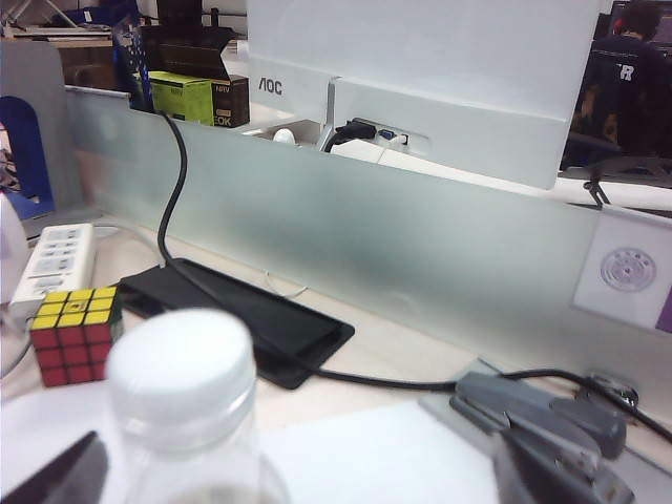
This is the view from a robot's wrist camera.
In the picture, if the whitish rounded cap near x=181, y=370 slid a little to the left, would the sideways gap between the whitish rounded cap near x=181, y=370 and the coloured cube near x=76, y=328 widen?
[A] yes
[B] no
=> [B]
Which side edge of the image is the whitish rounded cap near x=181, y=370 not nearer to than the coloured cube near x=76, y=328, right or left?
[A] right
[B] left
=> [B]
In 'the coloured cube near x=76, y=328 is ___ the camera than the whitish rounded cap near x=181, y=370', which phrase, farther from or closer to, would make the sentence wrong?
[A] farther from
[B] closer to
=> [B]
